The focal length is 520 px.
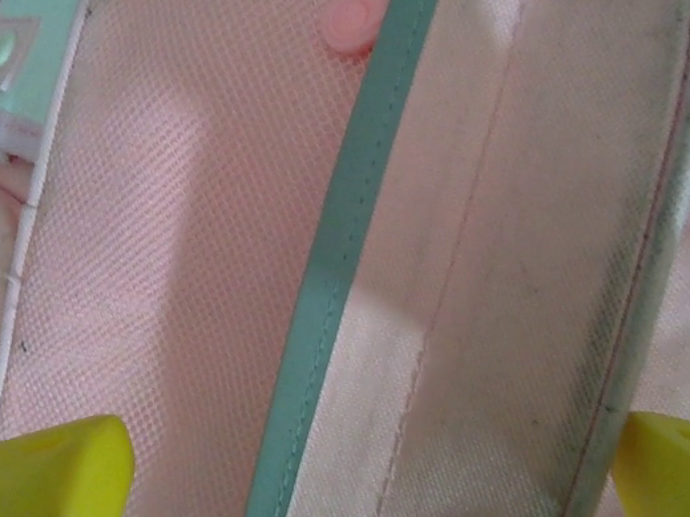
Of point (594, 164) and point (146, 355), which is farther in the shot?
point (146, 355)

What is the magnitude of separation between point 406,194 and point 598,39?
0.05 meters

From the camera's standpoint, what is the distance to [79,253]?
140 mm

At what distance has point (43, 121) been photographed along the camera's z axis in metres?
0.15

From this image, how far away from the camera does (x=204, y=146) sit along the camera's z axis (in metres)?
0.13

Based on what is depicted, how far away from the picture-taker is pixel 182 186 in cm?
13.1

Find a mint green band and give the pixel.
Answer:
[348, 235]

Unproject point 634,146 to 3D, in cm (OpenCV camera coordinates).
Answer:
(5.1, -2.0, 9.0)

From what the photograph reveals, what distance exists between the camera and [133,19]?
13.8 centimetres

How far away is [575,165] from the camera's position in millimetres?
96

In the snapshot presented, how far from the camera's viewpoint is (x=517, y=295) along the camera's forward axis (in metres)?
0.10

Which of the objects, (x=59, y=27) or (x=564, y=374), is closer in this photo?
(x=564, y=374)

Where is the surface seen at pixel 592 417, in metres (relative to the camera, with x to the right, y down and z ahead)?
(0.042, 0.027, 0.088)

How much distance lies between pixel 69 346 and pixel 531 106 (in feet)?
0.42

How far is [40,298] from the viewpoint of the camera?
144 millimetres

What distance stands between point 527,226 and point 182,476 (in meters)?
0.10
